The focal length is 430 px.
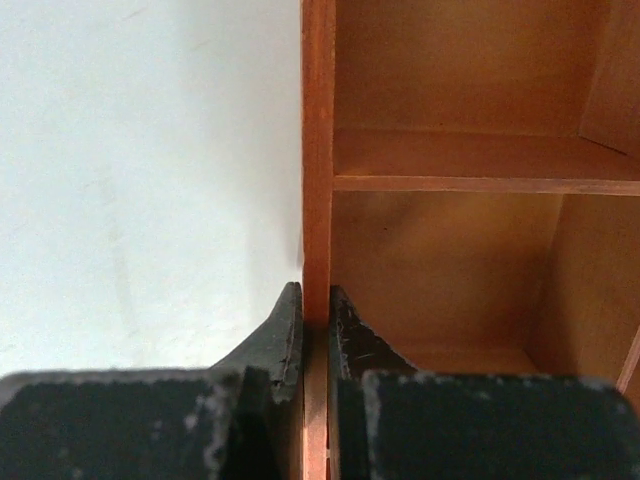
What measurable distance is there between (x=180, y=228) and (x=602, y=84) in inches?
5.62

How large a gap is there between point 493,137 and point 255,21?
0.263 feet

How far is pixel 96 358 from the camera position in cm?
17.3

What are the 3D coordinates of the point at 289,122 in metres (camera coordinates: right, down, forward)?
(-0.010, -0.037, 0.135)

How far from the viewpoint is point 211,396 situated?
3.7cm

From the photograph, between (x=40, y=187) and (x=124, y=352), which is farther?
(x=124, y=352)

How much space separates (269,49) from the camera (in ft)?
0.41

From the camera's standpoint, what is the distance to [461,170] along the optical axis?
0.351 feet

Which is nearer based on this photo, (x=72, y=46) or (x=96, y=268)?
(x=72, y=46)

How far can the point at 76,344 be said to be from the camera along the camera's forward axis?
0.556 ft

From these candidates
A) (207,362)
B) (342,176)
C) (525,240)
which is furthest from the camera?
(207,362)

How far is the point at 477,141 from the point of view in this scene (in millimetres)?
130

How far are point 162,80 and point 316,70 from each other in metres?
0.07

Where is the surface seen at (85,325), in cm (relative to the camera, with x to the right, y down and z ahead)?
(-9.1, 3.3, 16.6)

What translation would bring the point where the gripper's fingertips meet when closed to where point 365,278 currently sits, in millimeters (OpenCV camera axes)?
(18, -4, 11)

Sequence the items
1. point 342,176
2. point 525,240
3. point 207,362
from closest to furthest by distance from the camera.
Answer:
1. point 342,176
2. point 525,240
3. point 207,362

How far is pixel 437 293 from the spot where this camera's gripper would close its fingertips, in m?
0.05

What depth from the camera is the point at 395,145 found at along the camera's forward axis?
4.82 inches

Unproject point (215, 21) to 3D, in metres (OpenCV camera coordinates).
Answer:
(-0.030, -0.062, 0.122)

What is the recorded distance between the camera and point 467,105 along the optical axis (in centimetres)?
13.6

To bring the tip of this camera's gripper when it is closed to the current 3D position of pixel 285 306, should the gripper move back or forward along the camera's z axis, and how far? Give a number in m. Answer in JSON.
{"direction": "back", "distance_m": 0.032}

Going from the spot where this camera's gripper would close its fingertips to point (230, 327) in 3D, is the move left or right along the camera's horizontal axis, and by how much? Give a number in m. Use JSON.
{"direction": "left", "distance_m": 0.033}

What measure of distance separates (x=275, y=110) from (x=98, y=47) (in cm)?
5.4

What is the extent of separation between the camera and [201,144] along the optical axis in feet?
0.45

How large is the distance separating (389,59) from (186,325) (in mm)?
120

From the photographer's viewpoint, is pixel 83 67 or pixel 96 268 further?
pixel 96 268

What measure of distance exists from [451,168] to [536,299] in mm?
85
